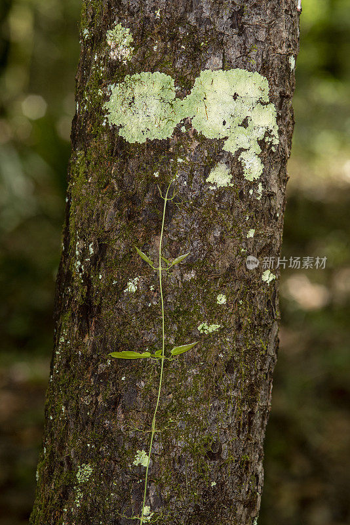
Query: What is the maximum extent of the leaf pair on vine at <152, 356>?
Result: 10.5 cm
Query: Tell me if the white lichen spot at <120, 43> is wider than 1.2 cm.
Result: Yes
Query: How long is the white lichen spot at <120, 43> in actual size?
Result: 4.7 cm
